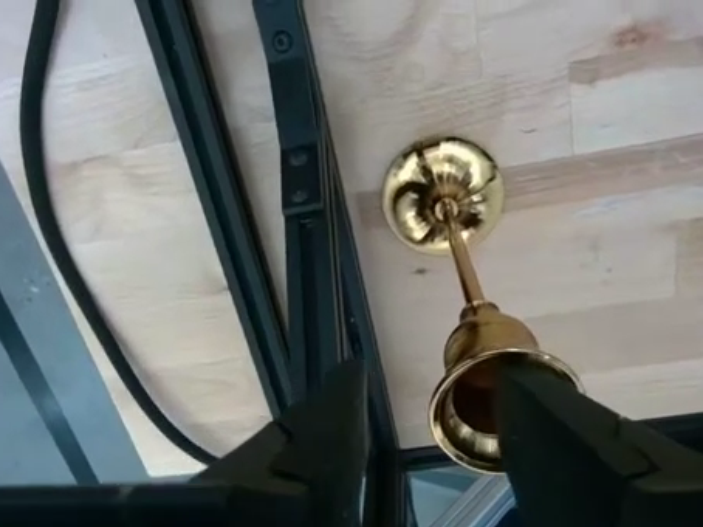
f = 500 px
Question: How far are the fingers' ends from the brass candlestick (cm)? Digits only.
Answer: 18.5

